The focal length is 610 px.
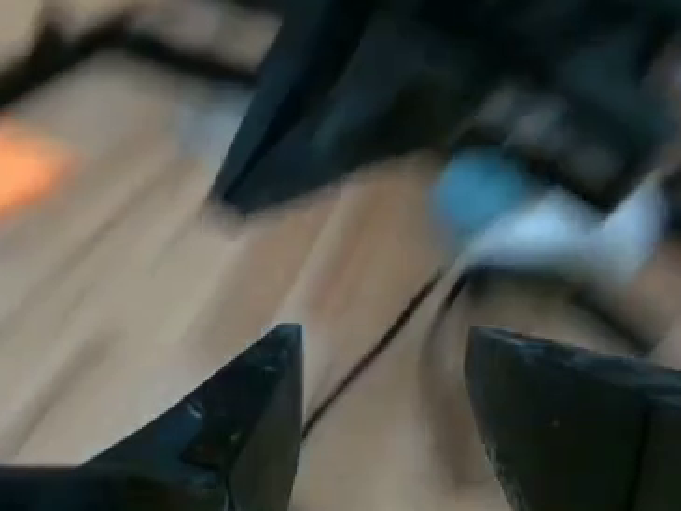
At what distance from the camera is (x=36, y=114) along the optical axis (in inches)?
18.19

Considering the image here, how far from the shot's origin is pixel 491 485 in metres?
0.299

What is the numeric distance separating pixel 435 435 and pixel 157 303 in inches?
6.72

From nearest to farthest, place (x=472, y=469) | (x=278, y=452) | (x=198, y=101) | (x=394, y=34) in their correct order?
1. (x=278, y=452)
2. (x=394, y=34)
3. (x=472, y=469)
4. (x=198, y=101)

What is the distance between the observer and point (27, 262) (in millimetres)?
347

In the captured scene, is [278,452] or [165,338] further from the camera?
[165,338]

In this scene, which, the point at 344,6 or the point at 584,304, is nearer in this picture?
the point at 344,6

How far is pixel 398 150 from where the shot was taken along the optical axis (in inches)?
8.00

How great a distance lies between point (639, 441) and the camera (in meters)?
0.063

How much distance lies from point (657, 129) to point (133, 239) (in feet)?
1.011

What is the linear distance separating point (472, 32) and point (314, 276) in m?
0.229

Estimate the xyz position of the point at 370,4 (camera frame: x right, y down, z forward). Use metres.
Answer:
(0.009, -0.078, 0.186)

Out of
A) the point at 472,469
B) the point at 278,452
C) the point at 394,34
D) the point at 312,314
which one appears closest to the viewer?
the point at 278,452

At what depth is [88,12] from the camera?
62.8 centimetres

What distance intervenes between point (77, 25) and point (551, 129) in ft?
1.669

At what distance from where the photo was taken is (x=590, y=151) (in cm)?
18.8

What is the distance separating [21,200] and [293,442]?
0.364 meters

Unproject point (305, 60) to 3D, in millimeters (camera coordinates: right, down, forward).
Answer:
(-11, -61, 187)

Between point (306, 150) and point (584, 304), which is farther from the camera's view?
point (584, 304)

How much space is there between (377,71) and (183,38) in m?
0.479

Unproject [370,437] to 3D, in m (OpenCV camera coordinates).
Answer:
(0.015, 0.091, 0.306)

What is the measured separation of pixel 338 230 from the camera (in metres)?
0.425

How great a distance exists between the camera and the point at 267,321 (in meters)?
0.350
